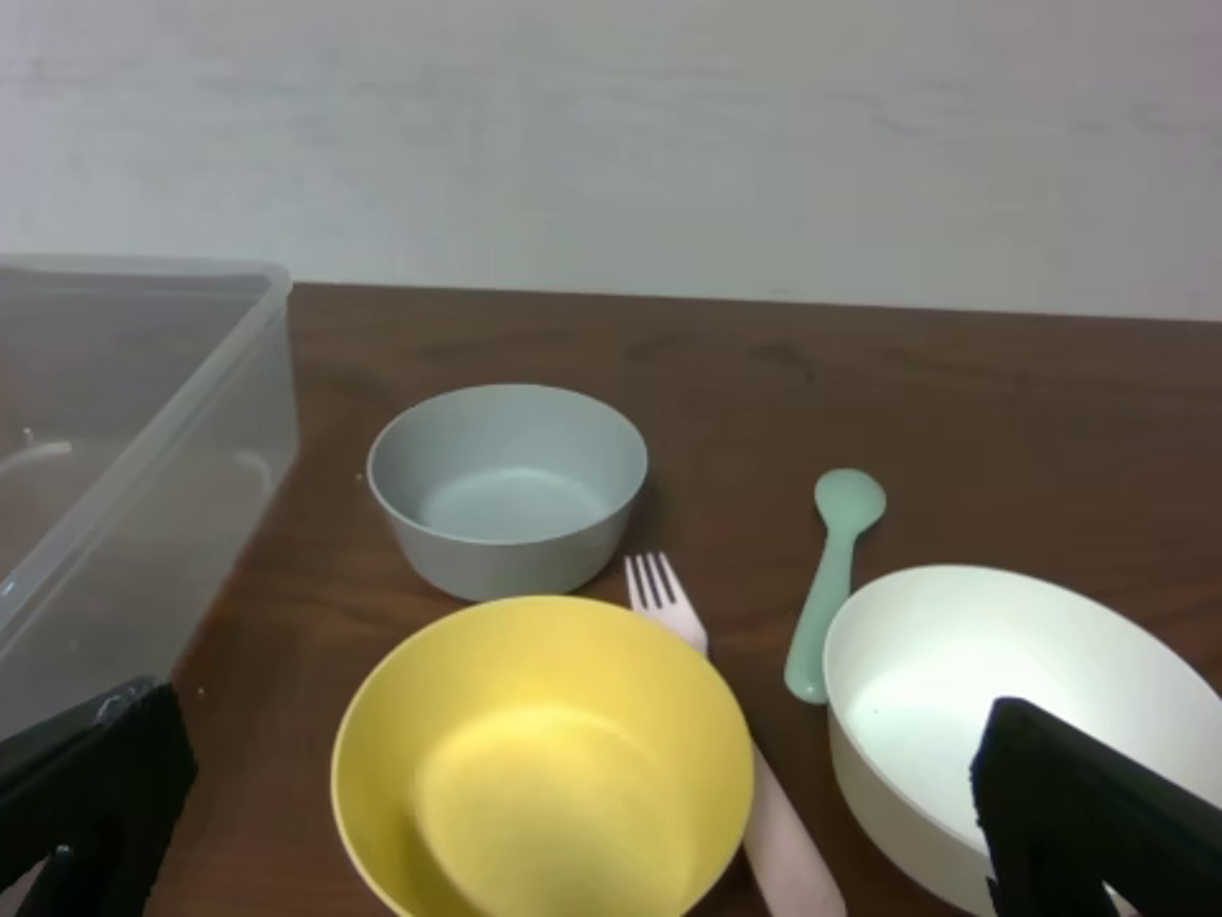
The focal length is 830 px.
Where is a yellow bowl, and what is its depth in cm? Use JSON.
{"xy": [540, 775], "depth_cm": 27.2}
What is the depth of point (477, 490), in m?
0.394
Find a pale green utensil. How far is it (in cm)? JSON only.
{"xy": [851, 500], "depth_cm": 38.6}
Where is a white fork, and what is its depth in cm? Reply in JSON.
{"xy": [785, 857], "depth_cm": 24.8}
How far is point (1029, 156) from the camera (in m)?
0.496
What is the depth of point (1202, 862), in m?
0.061
